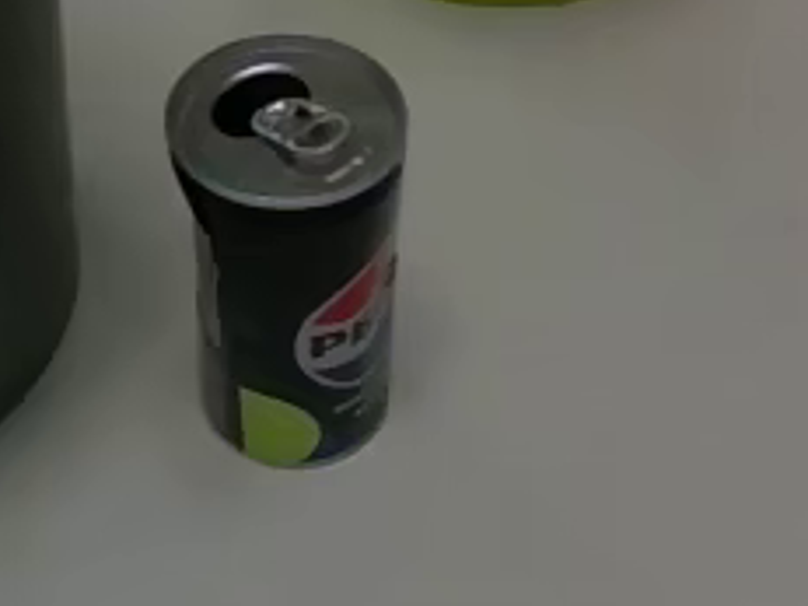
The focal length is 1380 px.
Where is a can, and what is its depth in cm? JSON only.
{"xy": [288, 176], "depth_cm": 29.2}
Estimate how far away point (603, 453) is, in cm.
37.9
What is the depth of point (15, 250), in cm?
33.4
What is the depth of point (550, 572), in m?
0.357
